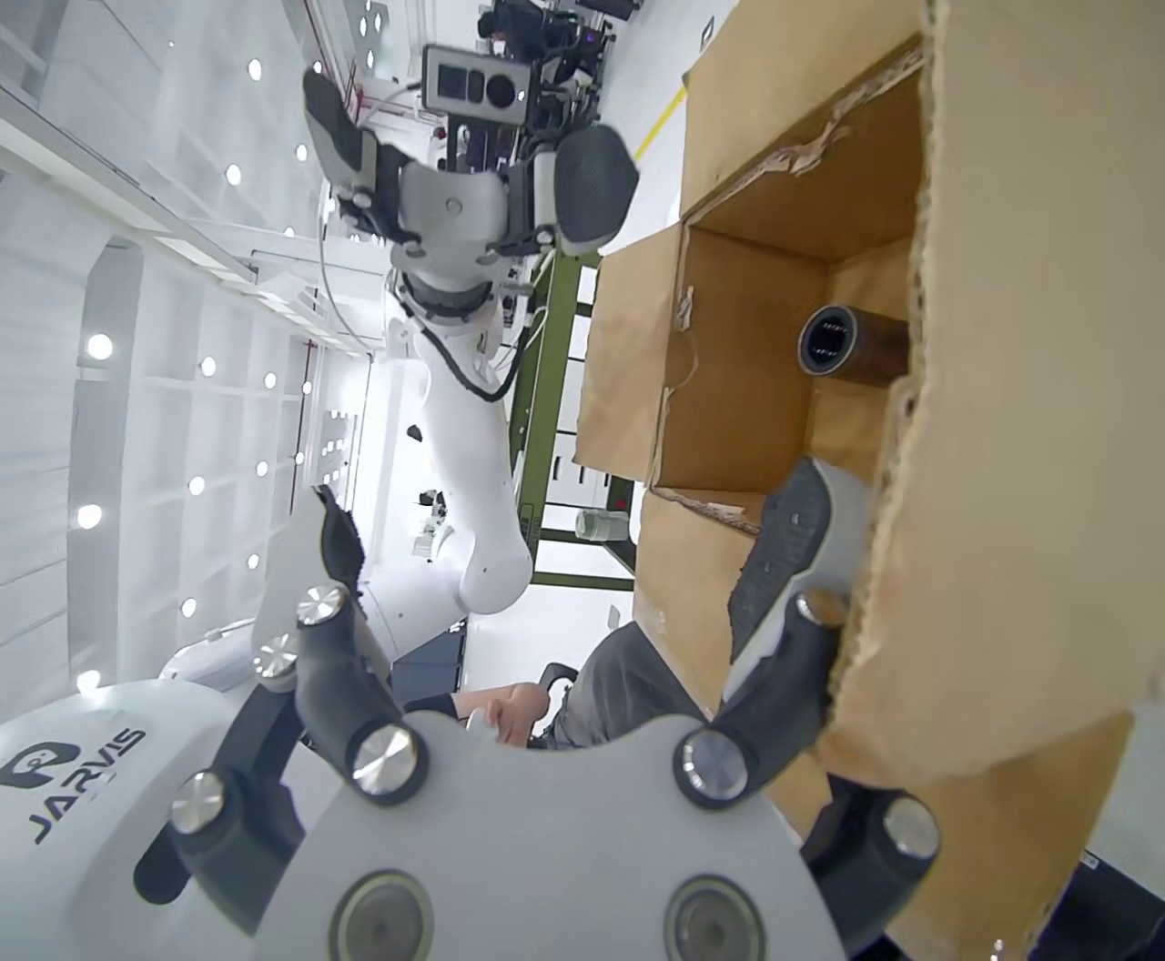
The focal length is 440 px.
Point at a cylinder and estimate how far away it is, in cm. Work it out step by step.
Position in the image: (843, 341)
Edges: (849, 380), (861, 310)
Size in the image = sqrt((861 - 849)^2 + (380 - 310)^2) = 71 px
Real size: about 5.1 cm
Distance = focal length * real size / size in the image = 440 * 5.1 / 71 = 31.6 cm
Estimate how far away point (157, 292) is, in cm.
395.4
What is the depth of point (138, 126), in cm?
312.7
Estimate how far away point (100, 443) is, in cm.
359.6
